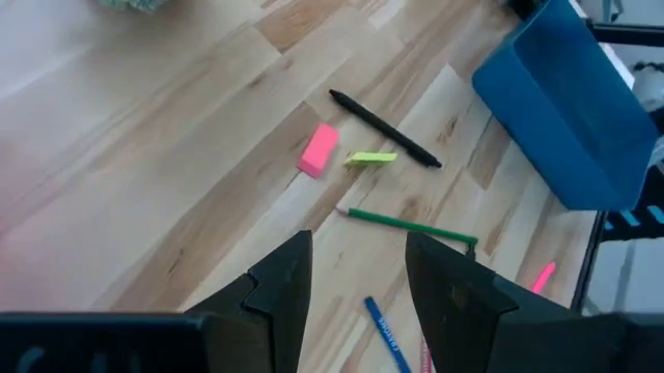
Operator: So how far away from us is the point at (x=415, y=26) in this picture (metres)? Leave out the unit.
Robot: 0.413
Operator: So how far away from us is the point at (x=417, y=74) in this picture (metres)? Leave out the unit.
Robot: 0.396
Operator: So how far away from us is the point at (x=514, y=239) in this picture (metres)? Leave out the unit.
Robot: 0.402
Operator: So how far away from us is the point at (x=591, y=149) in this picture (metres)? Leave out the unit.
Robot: 0.521
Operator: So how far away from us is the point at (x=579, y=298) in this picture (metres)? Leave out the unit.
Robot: 0.430
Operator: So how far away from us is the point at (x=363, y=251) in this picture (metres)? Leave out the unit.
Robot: 0.312
